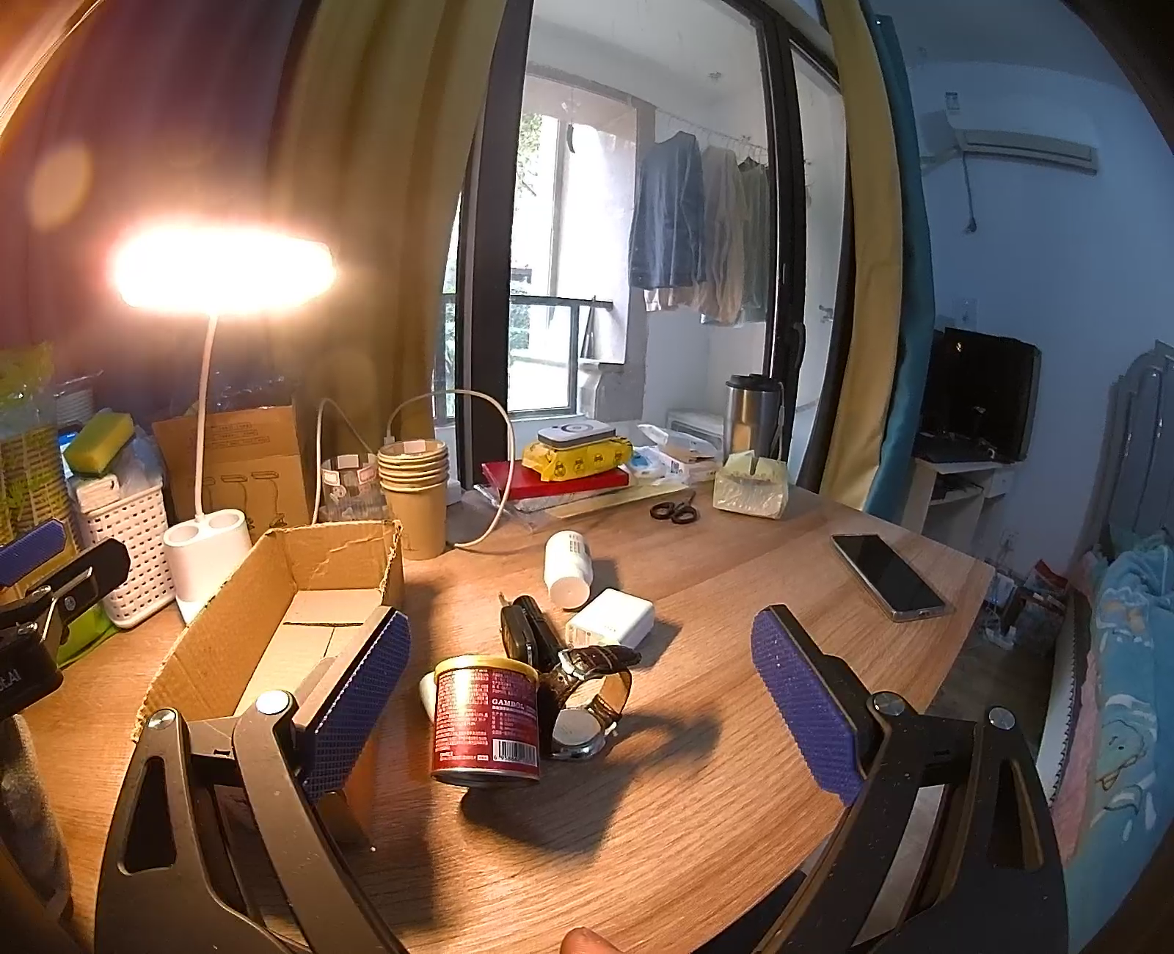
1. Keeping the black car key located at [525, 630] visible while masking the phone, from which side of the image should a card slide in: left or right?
right
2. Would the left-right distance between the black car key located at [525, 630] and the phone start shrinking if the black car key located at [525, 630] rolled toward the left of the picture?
no
